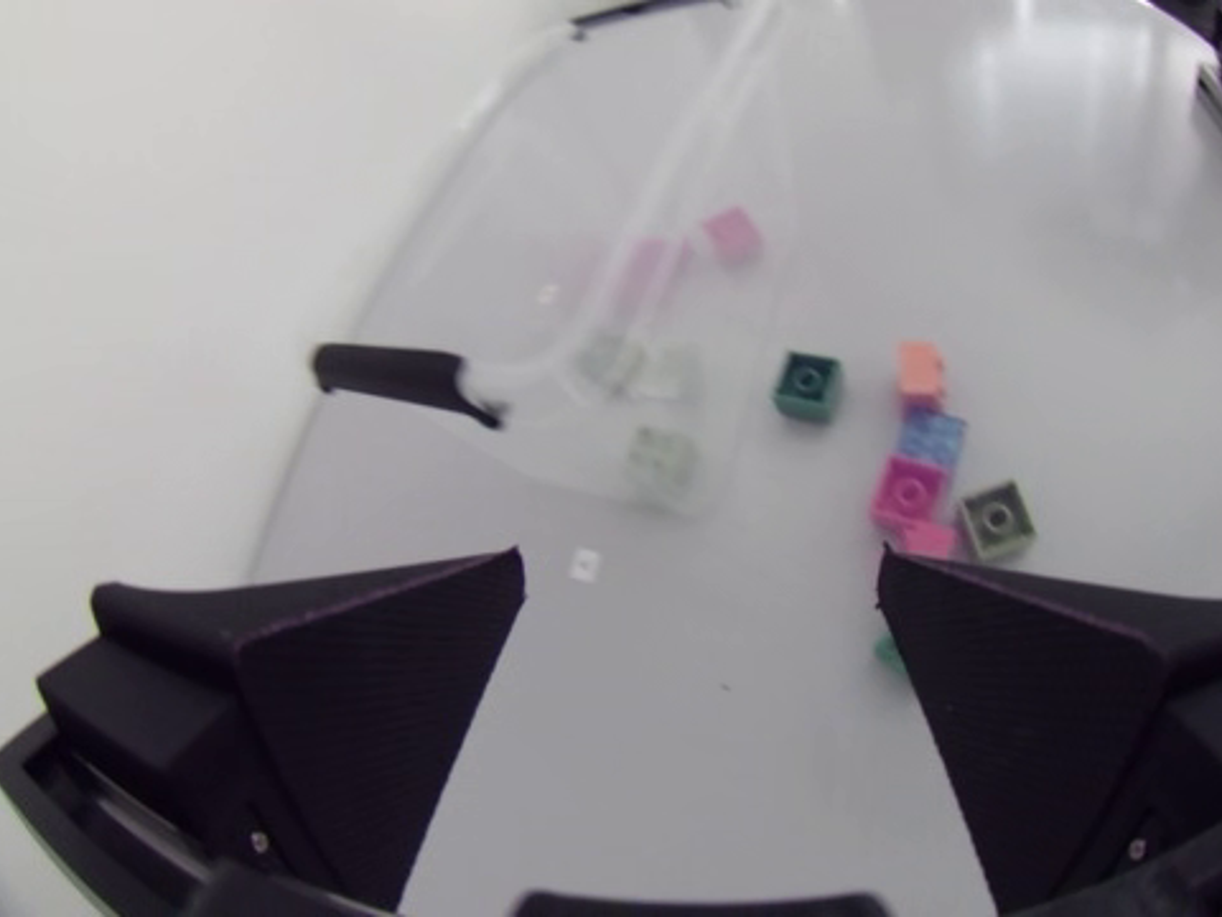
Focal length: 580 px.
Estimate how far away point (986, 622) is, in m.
0.068
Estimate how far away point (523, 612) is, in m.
0.323
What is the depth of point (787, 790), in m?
0.231
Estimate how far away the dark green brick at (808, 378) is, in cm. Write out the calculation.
True span ≈ 4.0 cm
Opposite edges: (801, 422), (813, 354)
Span in the image = √((813 − 801)² + (422 − 354)²) = 69 px
Distance = focal length × true span ÷ span in the image = 580 × 4.0 ÷ 69 = 33.6 cm
